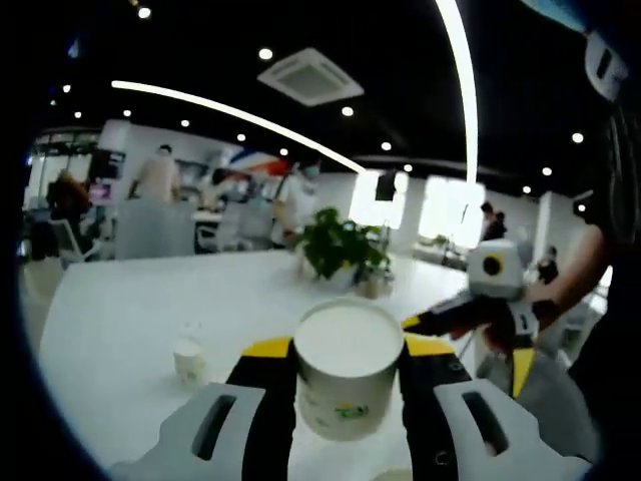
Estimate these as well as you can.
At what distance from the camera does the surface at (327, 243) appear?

30.5 in

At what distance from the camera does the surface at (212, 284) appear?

25.3 in

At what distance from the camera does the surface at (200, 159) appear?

147.9 in

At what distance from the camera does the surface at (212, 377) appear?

10.6 in

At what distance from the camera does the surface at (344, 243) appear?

29.6 in

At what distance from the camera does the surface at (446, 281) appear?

51.3 in

